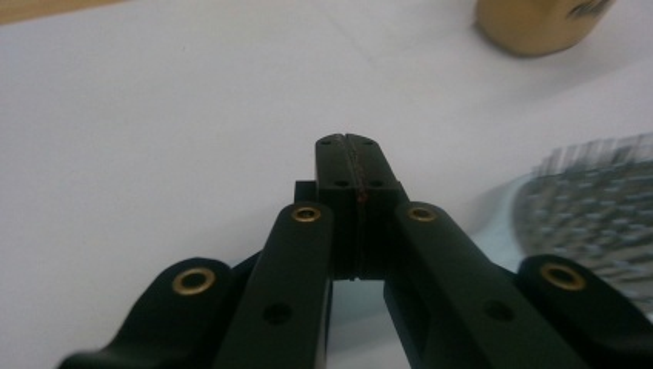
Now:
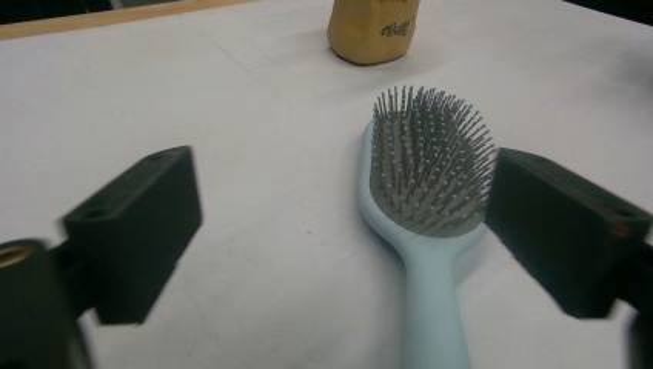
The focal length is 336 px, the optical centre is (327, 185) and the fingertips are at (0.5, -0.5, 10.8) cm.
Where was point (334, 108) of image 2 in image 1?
[492, 127]
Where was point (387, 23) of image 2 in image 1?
[581, 1]
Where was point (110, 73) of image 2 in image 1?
[207, 57]
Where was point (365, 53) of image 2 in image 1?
[536, 41]
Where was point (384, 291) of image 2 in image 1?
out of view
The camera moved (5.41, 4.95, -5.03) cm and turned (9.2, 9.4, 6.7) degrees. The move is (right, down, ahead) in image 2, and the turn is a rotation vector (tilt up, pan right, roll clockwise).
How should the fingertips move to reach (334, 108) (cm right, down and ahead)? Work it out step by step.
Match in image 1: (492, 127)
Lens distortion: small
Without the rotation = (492, 127) rotated by (-9.2, -9.4, -6.7) degrees = (422, 169)
Parallax in x = 422 - 334 = 88 px
Pixels from centre = 422 - 327 = 95 px
Depth = (focal length * move right - pixels from centre * move ahead) / parallax = (336 * 5.41 - 95 * (-5.03)) / 88 = (1817.76 - (-477.85)) / 88 = 2295.61 / 88 = 26.1 cm
Right of the camera = (x - centre x) * depth / focal length = (334 - 327) * 26.1 / 336 = 0.5 cm
Down from the camera = (y - centre y) * depth / focal length = (108 - 185) * 26.1 / 336 = -6.0 cm
Offset = (right, down, depth) - fingertips = (0.5, -6.0, 26.1) - (0.5, -0.5, 10.8) = (0.0, -5.5, 15.3) cm
Between the fingers? no
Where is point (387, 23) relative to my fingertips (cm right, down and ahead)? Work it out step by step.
Match in image 1: (581, 1)
Lens distortion: small
Without the rotation = (581, 1) rotated by (-9.2, -9.4, -6.7) degrees = (474, 59)
Parallax in x = 474 - 387 = 87 px
Pixels from centre = 474 - 327 = 147 px
Depth = (focal length * move right - pixels from centre * move ahead) / parallax = (336 * 5.41 - 147 * (-5.03)) / 87 = (1817.76 - (-739.41)) / 87 = 2557.17 / 87 = 29.4 cm
Right of the camera = (x - centre x) * depth / focal length = (387 - 327) * 29.4 / 336 = 5.2 cm
Down from the camera = (y - centre y) * depth / focal length = (23 - 185) * 29.4 / 336 = -14.2 cm
Offset = (right, down, depth) - fingertips = (5.2, -14.2, 29.4) - (0.5, -0.5, 10.8) = (4.7, -13.7, 18.6) cm
Between the fingers? no
